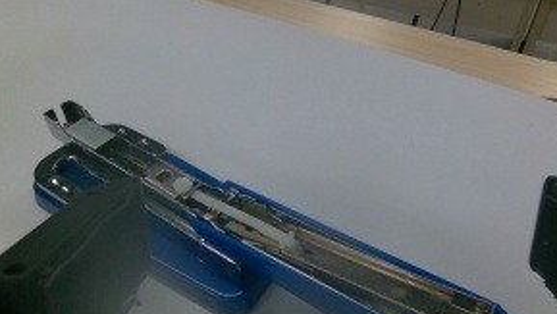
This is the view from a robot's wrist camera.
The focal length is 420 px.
the blue stapler at (259, 243) distance from viewpoint: 15 centimetres.
point-to-point distance the spot at (128, 54)–the spot at (116, 122): 9 centimetres.
farther-by the spot at (56, 79) vs the spot at (407, 266): 17 centimetres.
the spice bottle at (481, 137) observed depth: Not found.
